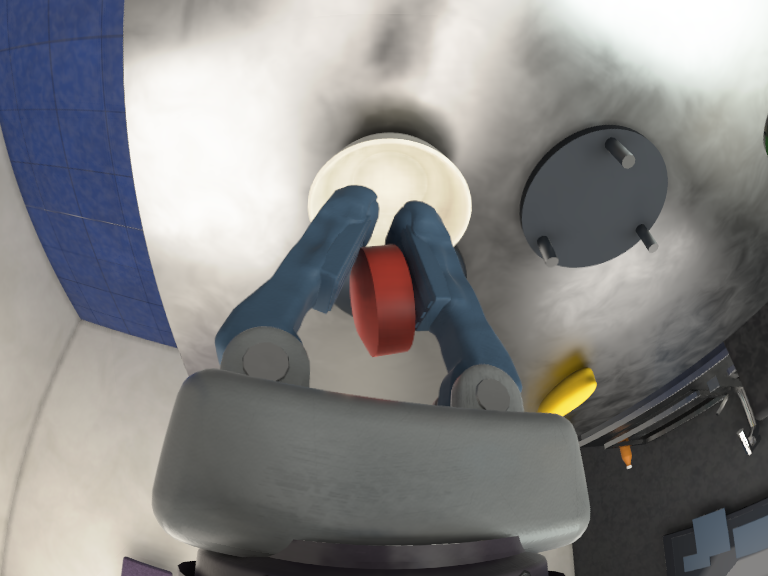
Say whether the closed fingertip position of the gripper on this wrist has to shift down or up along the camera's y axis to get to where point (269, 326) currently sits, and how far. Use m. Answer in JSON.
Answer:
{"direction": "down", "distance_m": 0.033}

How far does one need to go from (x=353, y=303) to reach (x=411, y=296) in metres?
0.026

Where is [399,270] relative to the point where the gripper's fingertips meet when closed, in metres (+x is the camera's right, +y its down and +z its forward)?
(0.005, 0.019, -0.020)

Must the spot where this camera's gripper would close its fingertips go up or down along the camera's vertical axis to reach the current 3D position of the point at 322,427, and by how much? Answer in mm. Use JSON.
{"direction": "down", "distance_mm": 44}

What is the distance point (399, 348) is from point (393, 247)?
3.1 cm

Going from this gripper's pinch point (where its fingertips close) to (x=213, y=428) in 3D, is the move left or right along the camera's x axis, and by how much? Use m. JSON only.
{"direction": "left", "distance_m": 0.022}

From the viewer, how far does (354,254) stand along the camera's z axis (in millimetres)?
99

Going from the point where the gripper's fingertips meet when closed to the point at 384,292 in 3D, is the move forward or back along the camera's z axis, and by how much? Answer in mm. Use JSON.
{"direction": "back", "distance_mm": 24}

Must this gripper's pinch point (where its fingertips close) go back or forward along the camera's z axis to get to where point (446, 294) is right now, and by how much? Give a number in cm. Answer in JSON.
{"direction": "back", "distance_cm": 2.8}

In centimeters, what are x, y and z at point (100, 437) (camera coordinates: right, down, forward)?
(-179.2, 94.5, 155.1)

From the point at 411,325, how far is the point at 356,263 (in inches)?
1.04

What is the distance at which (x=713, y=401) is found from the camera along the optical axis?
50.49 inches

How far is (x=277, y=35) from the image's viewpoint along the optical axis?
17.5cm

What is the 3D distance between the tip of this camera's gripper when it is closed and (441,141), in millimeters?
145

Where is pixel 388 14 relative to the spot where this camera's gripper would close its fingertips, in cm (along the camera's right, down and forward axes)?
(0.3, -14.1, 4.6)

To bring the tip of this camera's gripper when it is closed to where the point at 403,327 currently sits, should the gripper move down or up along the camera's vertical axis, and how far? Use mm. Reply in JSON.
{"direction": "down", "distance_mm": 36}

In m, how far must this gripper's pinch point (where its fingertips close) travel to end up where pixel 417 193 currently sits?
0.150

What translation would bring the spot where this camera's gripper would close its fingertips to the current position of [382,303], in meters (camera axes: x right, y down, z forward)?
(0.000, 0.029, -0.024)

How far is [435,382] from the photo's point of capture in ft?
1.679

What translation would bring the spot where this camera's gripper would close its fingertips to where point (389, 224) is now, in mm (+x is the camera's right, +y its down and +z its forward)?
(5, -27, 157)
